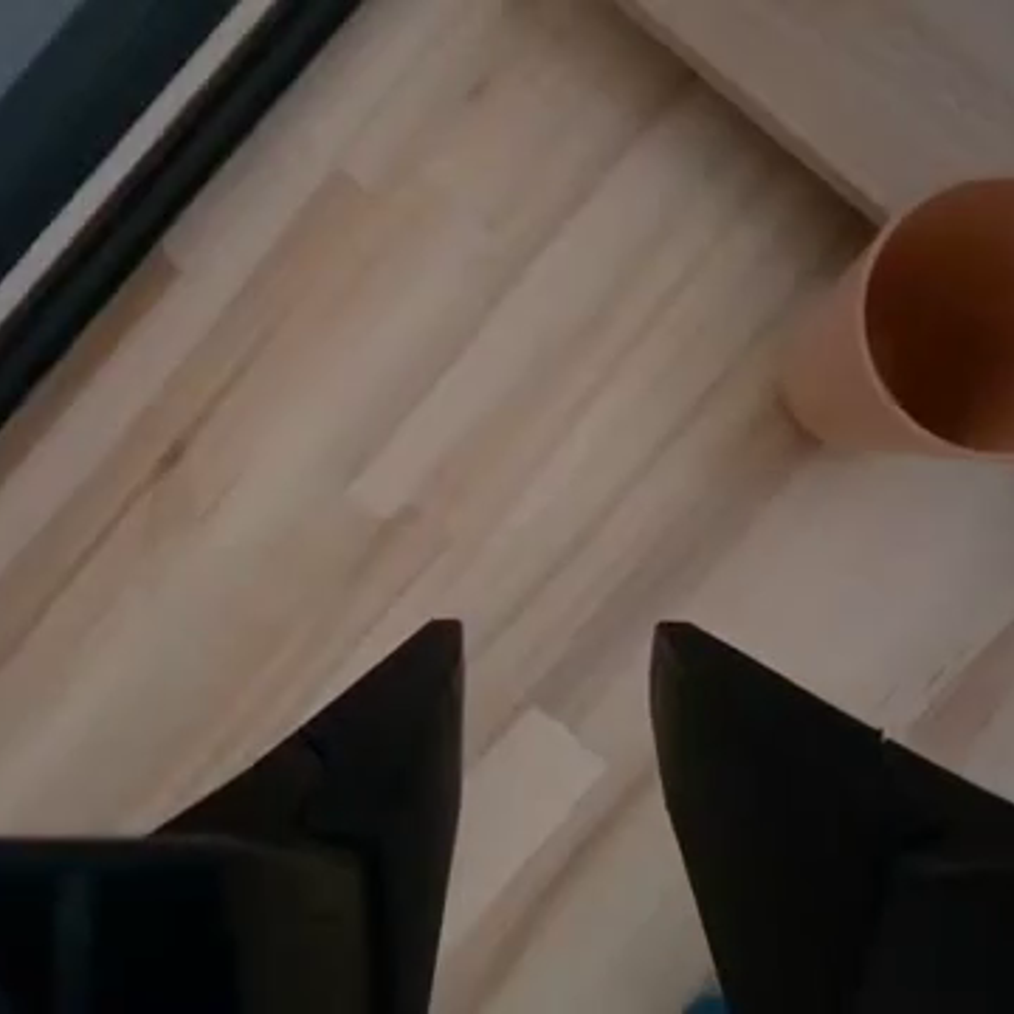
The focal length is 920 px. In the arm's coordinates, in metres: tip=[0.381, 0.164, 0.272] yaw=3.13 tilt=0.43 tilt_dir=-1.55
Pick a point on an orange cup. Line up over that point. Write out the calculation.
Orange cup: at (964, 350)
Going straight down, the gripper lands at: (521, 618)
Gap right in the picture ~ 0.170 m
Gap up in the picture ~ 0.103 m
Picture right, in the arm's axes = (cos(yaw), sin(yaw)) = (cos(3.13), sin(3.13)) = (-1.000, 0.012)
Picture up, in the arm's axes = (-sin(yaw), cos(yaw)) = (-0.012, -1.000)
Move = gap right * picture right + gap up * picture up = 0.170 * (-1.000, 0.012) + 0.103 * (-0.012, -1.000) = (-0.171, -0.101) m
Target = tip + move = (0.381, 0.164) + (-0.171, -0.101) = (0.210, 0.063) m
Distance to move = sqrt((-0.171)**2 + (-0.101)**2) = 0.199 m
Lined up before the move (within 0.02 m)? 0.199 >= 0.02, so no
